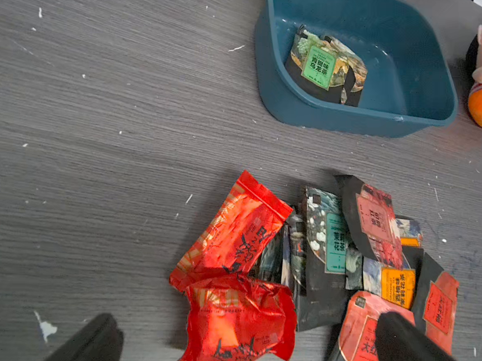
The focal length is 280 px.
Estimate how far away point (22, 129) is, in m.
0.214
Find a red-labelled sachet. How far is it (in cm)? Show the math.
Pixel: (242, 313)
Endpoints: (187, 324), (296, 316)
Size in the image = √((296 − 187)² + (324 − 316)²) = 109 px
Actual size ≈ 8.3 cm
Depth = focal length × actual size / size in the image = 280 × 8.3 / 109 = 21.3 cm
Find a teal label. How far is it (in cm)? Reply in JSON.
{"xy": [335, 225], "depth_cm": 25.2}
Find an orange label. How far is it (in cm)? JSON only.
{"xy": [398, 281], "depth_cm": 27.1}
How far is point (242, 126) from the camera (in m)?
0.286
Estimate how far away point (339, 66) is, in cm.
33.2
